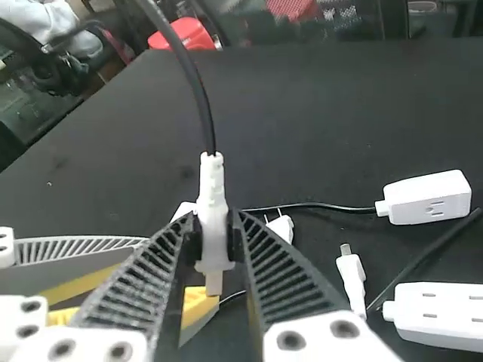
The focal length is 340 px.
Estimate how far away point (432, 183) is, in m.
0.22
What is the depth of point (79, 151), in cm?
50.7
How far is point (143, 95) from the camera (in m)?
0.56
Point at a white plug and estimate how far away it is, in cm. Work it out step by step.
Pixel: (432, 197)
Opposite edges: (419, 177), (427, 222)
Size in the image = sqrt((427 - 419)**2 + (222 - 177)**2) = 46 px
True size ~ 3.1 cm
Distance = focal length * true size / size in the image = 340 * 3.1 / 46 = 22.9 cm
